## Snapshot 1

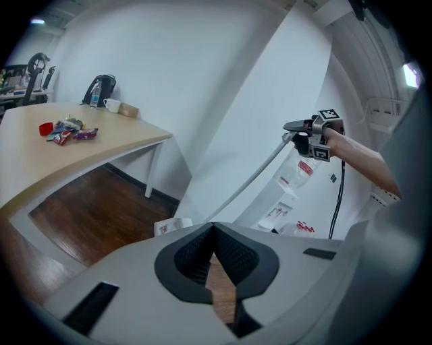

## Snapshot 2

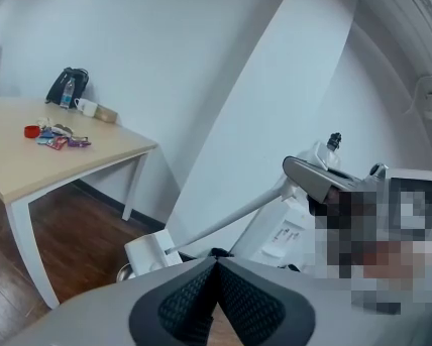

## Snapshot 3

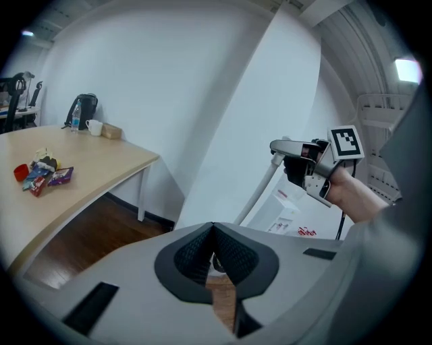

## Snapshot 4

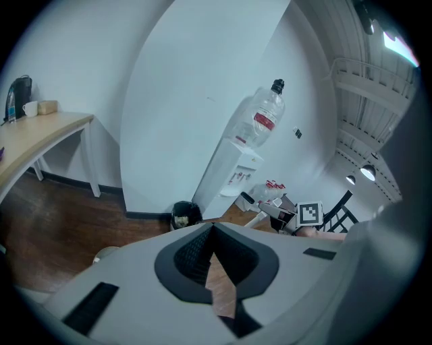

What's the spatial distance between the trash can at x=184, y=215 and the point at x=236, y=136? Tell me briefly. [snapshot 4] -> roughly 33.3 inches
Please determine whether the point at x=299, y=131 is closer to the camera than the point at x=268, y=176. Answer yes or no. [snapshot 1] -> Yes
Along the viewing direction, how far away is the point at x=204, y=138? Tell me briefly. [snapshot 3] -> Somewhere near 29.9 inches.
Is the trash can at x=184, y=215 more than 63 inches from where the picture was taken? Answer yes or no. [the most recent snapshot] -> No
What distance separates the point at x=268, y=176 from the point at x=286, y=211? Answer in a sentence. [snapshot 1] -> I get 18.1 inches.
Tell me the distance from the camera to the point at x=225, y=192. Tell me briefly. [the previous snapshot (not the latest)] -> 25.0 inches.
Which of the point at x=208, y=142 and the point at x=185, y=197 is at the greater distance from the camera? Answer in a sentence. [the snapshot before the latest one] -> The point at x=185, y=197 is further.
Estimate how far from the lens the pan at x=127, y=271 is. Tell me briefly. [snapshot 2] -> 24.2 inches.
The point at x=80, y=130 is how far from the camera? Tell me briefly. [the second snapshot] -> Somewhere near 24.8 inches.
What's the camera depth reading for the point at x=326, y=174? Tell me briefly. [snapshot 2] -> 6.3 inches.
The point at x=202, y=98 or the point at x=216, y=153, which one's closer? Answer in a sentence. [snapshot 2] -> The point at x=216, y=153 is nearer.
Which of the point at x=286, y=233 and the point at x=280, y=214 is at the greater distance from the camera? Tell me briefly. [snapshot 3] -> Probably the point at x=286, y=233.
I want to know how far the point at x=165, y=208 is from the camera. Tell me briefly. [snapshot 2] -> Depth: 50.8 inches.
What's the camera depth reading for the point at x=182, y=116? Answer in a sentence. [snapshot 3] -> I'd say 27.6 inches.
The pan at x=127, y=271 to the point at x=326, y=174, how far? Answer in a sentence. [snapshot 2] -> The distance is about 34.9 inches.
